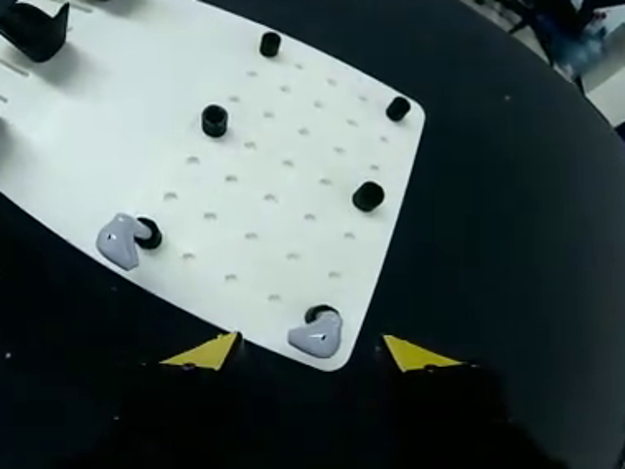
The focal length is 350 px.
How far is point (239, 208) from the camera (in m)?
0.151
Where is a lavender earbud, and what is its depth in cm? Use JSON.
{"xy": [319, 331], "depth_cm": 11.1}
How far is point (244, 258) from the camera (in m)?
0.145
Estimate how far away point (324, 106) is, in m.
0.181
